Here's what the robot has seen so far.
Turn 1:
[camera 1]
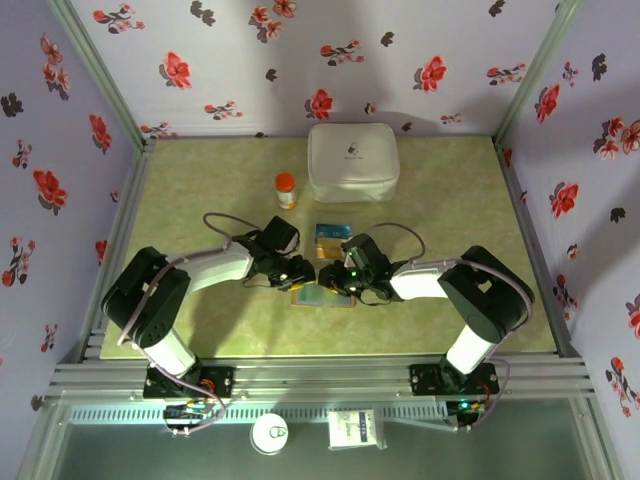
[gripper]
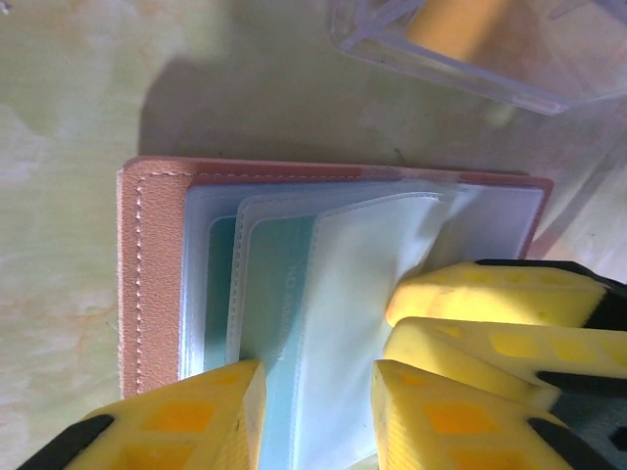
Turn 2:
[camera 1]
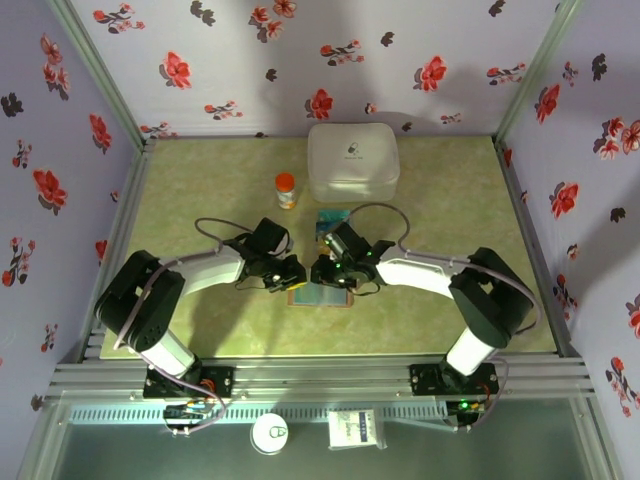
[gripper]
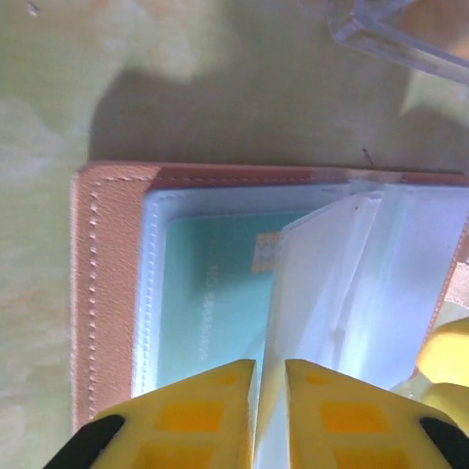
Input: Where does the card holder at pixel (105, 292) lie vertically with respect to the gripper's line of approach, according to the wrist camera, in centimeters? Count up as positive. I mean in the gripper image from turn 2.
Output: 1.8
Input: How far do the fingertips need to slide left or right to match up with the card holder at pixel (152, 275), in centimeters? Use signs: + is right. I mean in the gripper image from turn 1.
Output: -3.6
